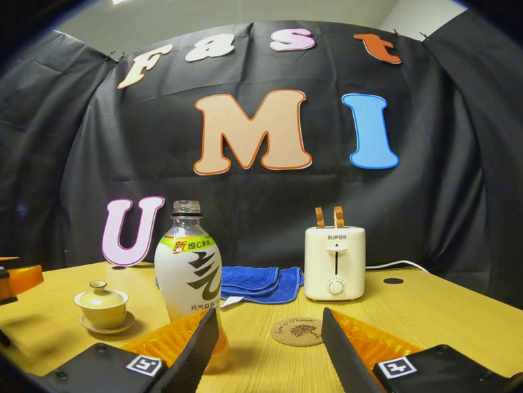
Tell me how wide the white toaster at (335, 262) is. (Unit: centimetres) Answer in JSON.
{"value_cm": 12.4}
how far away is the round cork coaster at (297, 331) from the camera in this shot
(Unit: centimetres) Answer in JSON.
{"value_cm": 29.8}
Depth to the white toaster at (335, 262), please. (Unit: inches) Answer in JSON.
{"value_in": 16.3}
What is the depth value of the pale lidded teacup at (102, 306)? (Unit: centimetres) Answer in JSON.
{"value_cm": 20.3}
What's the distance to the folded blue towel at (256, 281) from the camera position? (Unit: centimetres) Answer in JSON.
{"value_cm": 52.1}
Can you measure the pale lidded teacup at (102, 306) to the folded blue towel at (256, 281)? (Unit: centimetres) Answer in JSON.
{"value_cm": 37.2}
